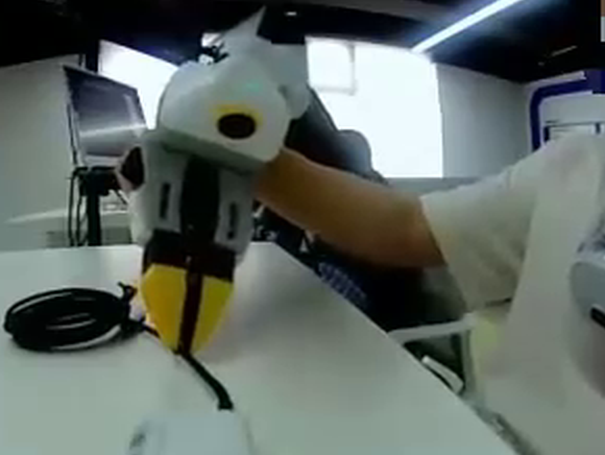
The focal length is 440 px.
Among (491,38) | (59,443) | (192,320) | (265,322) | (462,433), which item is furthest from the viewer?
(491,38)

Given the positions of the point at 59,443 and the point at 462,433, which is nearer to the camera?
the point at 59,443

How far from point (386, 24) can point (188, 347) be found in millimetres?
5237

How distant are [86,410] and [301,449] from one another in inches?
4.10

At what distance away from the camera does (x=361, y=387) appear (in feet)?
0.740

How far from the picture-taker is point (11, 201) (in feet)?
13.350

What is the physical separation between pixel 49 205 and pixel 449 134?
16.187ft

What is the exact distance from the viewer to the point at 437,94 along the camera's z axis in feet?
17.893

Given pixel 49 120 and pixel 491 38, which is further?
pixel 491 38

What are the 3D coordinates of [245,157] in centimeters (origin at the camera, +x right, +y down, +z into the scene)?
(-3.7, -4.7, 29.2)

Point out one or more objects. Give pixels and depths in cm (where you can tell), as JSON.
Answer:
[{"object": "monitor", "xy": [99, 115], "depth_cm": 88.4}, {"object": "black Type-C cable", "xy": [203, 372]}, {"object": "white shirt", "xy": [516, 293]}]

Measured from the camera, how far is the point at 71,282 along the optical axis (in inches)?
17.86

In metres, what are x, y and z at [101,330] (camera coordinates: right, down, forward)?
(-0.133, 0.067, 0.265)

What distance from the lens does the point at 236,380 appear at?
8.87 inches

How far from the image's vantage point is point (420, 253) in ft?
1.588

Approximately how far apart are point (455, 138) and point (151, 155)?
5.805 metres

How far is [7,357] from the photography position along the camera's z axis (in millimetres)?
226

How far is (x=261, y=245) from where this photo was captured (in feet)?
2.554
